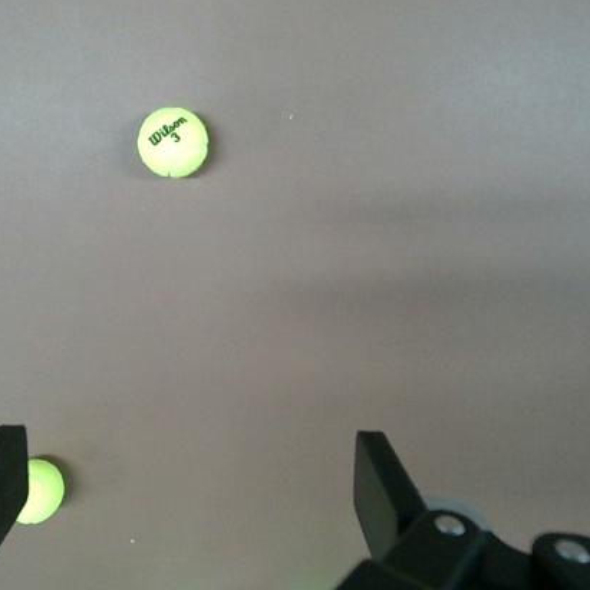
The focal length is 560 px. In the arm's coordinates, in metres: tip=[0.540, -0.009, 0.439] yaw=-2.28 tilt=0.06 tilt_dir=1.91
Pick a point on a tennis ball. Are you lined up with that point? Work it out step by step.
Tennis ball: pixel (172, 141)
Where the gripper would land: (229, 252)
Error right in the picture ~ -0.050 m
Error up in the picture ~ 0.117 m
Picture right, in the arm's axes = (cos(yaw), sin(yaw)) = (cos(-2.28), sin(-2.28)) = (-0.651, -0.759)
Picture up, in the arm's axes = (-sin(yaw), cos(yaw)) = (0.759, -0.651)
Move = error right * picture right + error up * picture up = -0.050 * (-0.651, -0.759) + 0.117 * (0.759, -0.651) = (0.121, -0.038) m
Target = tip + move = (0.540, -0.009) + (0.121, -0.038) = (0.661, -0.047) m
Distance to move = sqrt(0.121**2 + (-0.038)**2) = 0.127 m
Lined up (within 0.02 m)? 0.127 >= 0.02, so no
